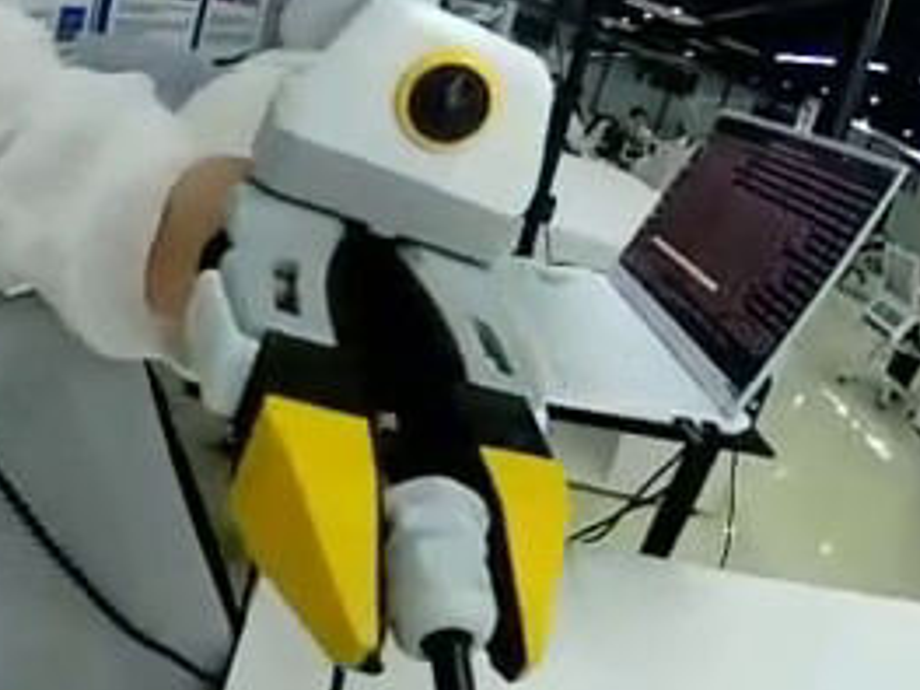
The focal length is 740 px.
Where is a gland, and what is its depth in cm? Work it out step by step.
Location: (439, 562)
Edges: (386, 569), (487, 569)
Size in the image = 487 - 386 = 101 px
Real size ≈ 1.7 cm
Distance from the camera = focal length · real size / size in the image = 740 · 1.7 / 101 = 12.5 cm
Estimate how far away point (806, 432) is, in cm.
328.8
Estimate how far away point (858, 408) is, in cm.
392.6
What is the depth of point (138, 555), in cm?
34.5
